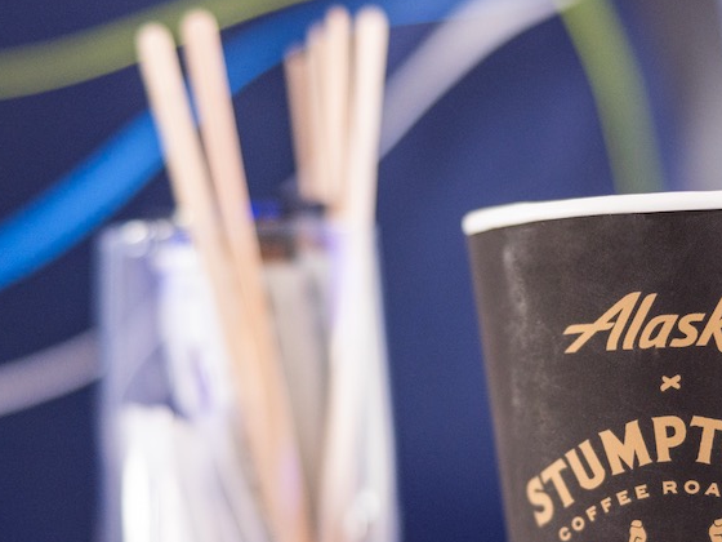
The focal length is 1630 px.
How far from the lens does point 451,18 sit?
0.80 m

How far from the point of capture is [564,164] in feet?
2.61

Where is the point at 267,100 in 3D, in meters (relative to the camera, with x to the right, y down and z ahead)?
(-0.04, -0.08, 0.79)

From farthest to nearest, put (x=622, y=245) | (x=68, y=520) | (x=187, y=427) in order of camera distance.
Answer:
(x=68, y=520), (x=187, y=427), (x=622, y=245)

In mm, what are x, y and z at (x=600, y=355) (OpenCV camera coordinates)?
(51, 18, 348)

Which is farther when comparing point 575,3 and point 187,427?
point 575,3

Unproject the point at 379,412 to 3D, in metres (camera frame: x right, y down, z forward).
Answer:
(0.01, 0.05, 0.53)

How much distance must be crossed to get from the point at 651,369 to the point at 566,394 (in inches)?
0.8

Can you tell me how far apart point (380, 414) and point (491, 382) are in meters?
0.14

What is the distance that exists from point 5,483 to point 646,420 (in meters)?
0.45

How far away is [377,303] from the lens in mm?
537

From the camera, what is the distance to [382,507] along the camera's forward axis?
520mm

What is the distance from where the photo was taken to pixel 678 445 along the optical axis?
34 cm

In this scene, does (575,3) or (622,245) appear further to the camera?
(575,3)

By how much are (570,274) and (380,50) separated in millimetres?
163

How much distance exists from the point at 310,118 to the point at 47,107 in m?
0.23

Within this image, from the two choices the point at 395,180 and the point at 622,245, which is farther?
the point at 395,180

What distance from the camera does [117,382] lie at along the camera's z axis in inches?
20.2

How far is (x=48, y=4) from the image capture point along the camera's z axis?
0.77m

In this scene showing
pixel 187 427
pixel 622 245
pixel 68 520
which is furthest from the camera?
pixel 68 520

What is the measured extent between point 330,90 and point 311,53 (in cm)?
2

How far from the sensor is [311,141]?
1.88 ft

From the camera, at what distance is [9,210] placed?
75 centimetres
